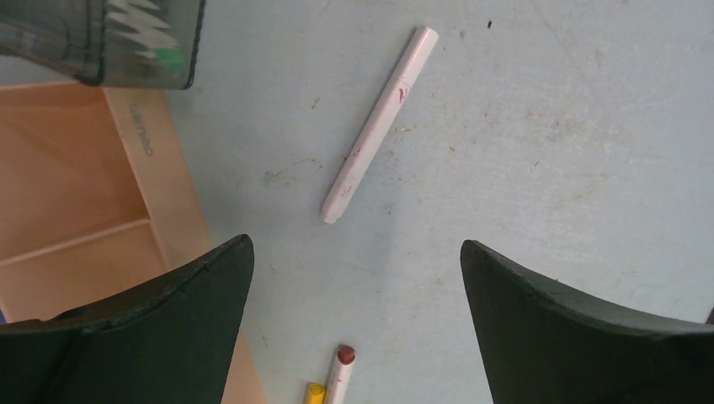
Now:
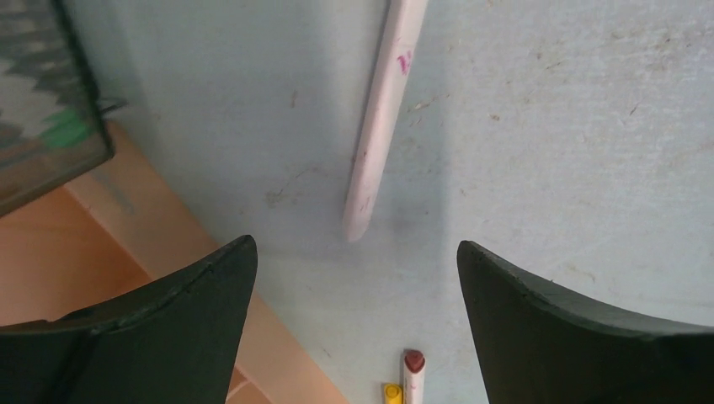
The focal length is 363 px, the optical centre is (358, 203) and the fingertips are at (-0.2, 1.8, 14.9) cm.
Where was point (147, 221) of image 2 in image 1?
[158, 167]
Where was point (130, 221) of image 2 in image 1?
[146, 161]
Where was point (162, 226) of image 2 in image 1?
[167, 175]
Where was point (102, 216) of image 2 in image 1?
[129, 147]
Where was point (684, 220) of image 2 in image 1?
[561, 250]
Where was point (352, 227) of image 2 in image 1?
[330, 211]
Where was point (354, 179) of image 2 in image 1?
[342, 173]
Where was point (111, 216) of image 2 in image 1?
[135, 150]
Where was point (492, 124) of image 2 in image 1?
[449, 153]
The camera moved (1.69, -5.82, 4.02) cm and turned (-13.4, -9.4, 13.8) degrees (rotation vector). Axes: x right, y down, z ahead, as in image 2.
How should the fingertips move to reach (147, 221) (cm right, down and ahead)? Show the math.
Same point in image 1: (158, 167)
Lens distortion: small
Without the rotation = (158, 167) rotated by (13.4, 9.4, -13.8) degrees = (212, 126)
Parallax in y = 126 − 221 = -95 px
Pixels from centre = 126 − 203 = -77 px
Depth = (focal length × move down − pixels from centre × move ahead) ÷ parallax = (363 × (-5.82) − (-77) × 4.02) ÷ (-95) = (-2112.66 − (-309.54)) ÷ (-95) = -1803.12 ÷ (-95) = 19.0 cm
Right of the camera = (x − centre x) × depth ÷ focal length = (147 − 358) × 19.0 ÷ 363 = -11.0 cm
Down from the camera = (y − centre y) × depth ÷ focal length = (221 − 203) × 19.0 ÷ 363 = 0.9 cm
From the fingertips = (right, down, depth) − fingertips = (-11.0, 0.9, 19.0) − (-0.2, 1.8, 14.9) = (-10.8, -0.9, 4.1) cm
Between the fingers? no
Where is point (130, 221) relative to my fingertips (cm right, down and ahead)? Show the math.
Same point in image 1: (146, 161)
Lens distortion: small
Without the rotation = (146, 161) rotated by (13.4, 9.4, -13.8) degrees = (199, 123)
Parallax in y = 123 − 221 = -98 px
Pixels from centre = 123 − 203 = -80 px
Depth = (focal length × move down − pixels from centre × move ahead) ÷ parallax = (363 × (-5.82) − (-80) × 4.02) ÷ (-98) = (-2112.66 − (-321.6)) ÷ (-98) = -1791.06 ÷ (-98) = 18.3 cm
Right of the camera ≈ -11.7 cm
Down from the camera ≈ 0.9 cm
From the fingertips = (right, down, depth) − fingertips = (-11.7, 0.9, 18.3) − (-0.2, 1.8, 14.9) = (-11.5, -0.9, 3.4) cm
Between the fingers? no
